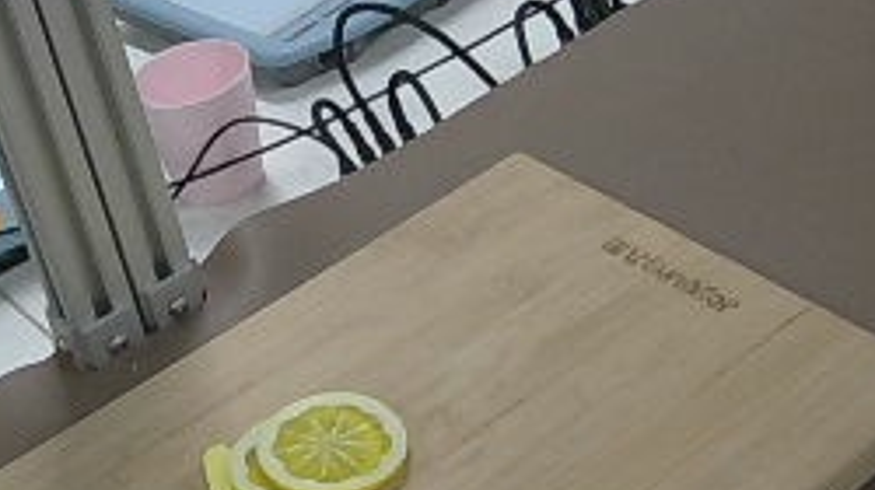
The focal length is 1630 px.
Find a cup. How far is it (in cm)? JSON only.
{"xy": [197, 82], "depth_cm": 98.4}
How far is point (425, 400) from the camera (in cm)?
64.0
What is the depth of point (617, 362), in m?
0.635
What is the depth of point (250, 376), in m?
0.674
